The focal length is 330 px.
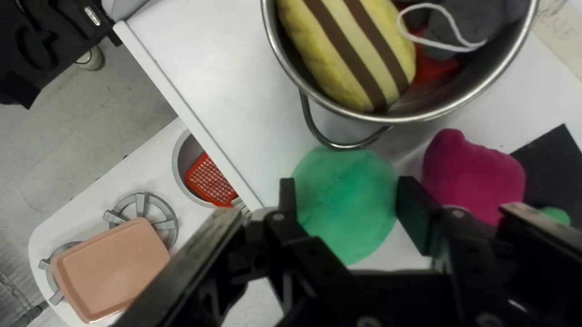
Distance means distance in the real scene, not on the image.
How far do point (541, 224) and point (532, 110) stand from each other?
0.120 m

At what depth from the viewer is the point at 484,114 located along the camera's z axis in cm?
20.7

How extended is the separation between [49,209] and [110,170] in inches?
28.13

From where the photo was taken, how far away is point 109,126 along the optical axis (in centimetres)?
106.1

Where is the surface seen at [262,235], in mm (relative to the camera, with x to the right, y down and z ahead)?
(-10, 27, 122)

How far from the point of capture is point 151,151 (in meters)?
0.615

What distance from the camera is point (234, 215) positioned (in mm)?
121

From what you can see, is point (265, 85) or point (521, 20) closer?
point (521, 20)

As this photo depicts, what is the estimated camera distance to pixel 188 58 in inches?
8.41

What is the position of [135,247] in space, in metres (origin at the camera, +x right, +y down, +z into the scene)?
(-0.287, 0.157, 0.619)

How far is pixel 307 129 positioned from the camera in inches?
8.50

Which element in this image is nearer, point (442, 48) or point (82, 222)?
point (442, 48)

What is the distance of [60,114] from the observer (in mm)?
1065

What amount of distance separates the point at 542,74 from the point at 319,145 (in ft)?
0.459

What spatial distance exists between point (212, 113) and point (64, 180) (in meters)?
1.137

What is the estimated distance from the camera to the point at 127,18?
0.213 metres

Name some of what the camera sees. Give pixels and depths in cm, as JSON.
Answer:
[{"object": "green plush toy", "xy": [344, 217], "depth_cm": 15.7}, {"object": "white table", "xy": [218, 81], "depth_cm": 21.5}, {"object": "tulip plush toy", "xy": [472, 179], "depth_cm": 17.2}, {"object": "steel handle", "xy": [346, 146], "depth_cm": 17.9}, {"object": "yellow striped plush", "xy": [350, 59], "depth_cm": 15.8}]

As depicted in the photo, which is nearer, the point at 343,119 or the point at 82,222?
the point at 343,119
